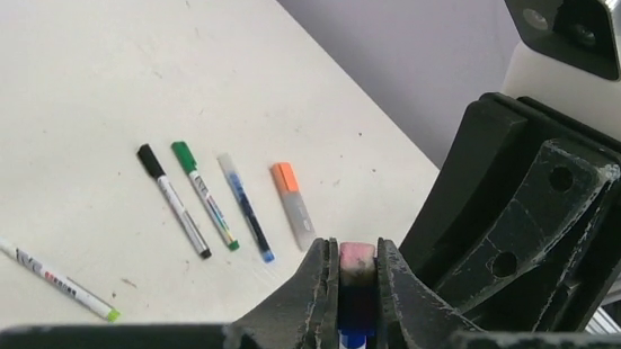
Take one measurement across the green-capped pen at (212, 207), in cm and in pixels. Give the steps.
Real span ≈ 13.9 cm
Edges: (177, 142), (235, 249)
Span in the image = √((235 - 177)² + (249 - 142)²) = 122 px
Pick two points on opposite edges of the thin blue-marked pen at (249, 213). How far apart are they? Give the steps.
Real span ≈ 14.1 cm
Edges: (222, 154), (270, 260)
Span in the image = √((270 - 222)² + (260 - 154)²) = 116 px
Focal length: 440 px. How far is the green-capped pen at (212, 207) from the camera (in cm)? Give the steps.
Depth = focal length · real span / span in the image = 440 · 13.9 / 122 = 50.1 cm
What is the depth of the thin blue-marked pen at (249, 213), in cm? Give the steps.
Depth = focal length · real span / span in the image = 440 · 14.1 / 116 = 53.5 cm
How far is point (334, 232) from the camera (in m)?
0.57
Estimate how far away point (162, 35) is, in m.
0.57
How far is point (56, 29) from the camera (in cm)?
48.8
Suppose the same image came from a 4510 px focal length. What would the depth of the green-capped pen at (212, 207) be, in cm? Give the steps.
Depth = focal length · real span / span in the image = 4510 · 13.9 / 122 = 513.8 cm
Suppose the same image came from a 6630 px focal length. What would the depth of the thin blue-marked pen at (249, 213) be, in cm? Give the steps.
Depth = focal length · real span / span in the image = 6630 · 14.1 / 116 = 805.9 cm
